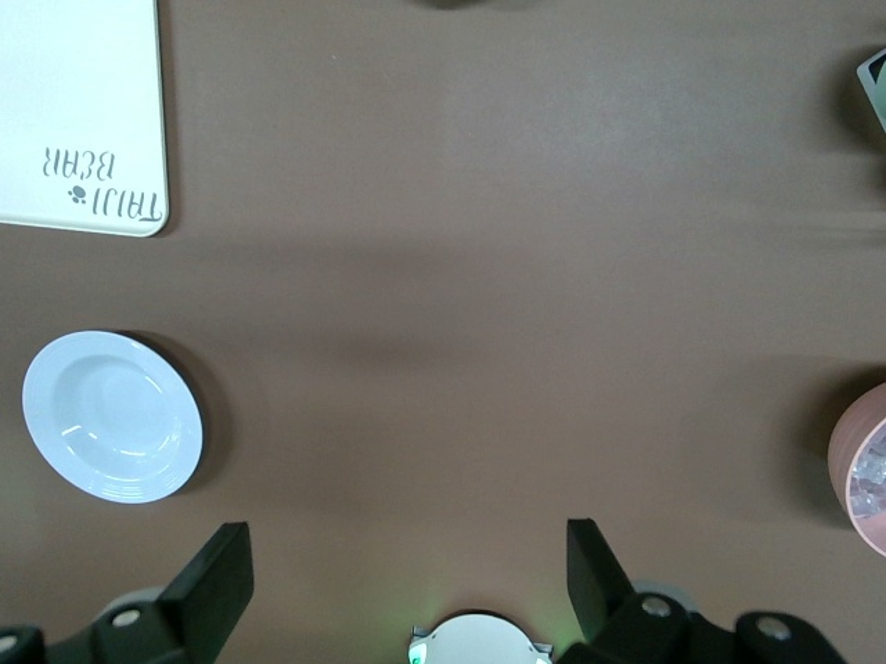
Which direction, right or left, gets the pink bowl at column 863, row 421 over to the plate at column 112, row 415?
left
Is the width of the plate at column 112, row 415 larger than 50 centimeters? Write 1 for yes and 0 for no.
0
